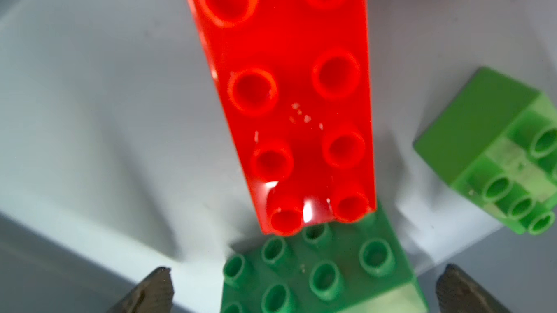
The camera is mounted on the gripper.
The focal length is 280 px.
Prompt: Estimate depth: the tray at (46, 93). (in cm)
Response: 6.8 cm

Prompt: pointing line of jaws within 5 cm of the tray at (46, 93)
True or false?
Response: false

Prompt: Relative to my fingertips, how far to the side is the green brick at (314, 307) (cm)?
Response: right 0.2 cm

